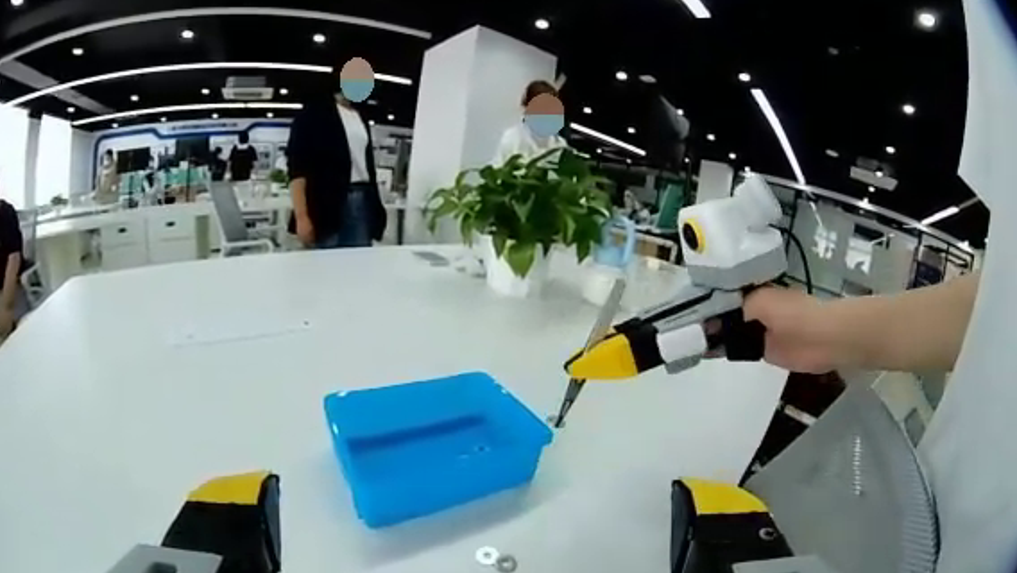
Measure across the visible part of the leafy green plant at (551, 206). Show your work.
Real size ≈ 33.9 cm
Edge pixels: (460, 232), (607, 191)
Size in pixels = √((607 − 460)² + (232 − 191)²) = 153 px
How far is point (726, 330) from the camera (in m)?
0.22
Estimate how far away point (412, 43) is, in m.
3.59
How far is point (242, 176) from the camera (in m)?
4.28
